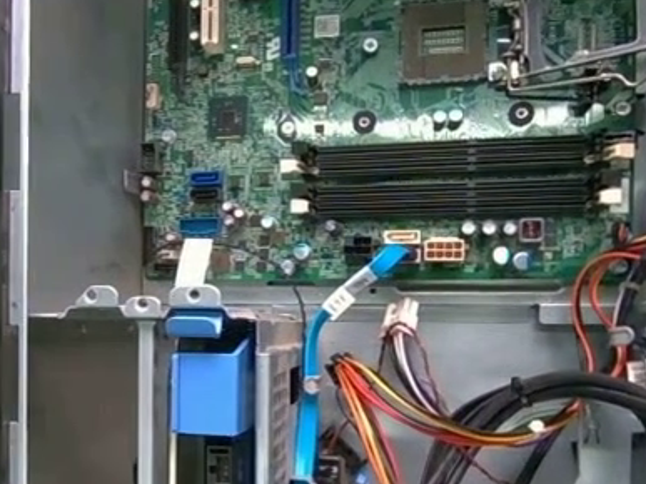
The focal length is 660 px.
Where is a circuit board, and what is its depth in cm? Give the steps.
Location: (323, 124)
Endpoints: (146, 104), (635, 104)
Apparent size = 635 - 146 = 489 px
Actual size ≈ 24.6 cm
Depth = focal length × actual size / apparent size = 660 × 24.6 / 489 = 33.2 cm
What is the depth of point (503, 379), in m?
0.337
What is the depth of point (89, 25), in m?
0.319
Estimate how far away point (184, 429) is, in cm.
21.6
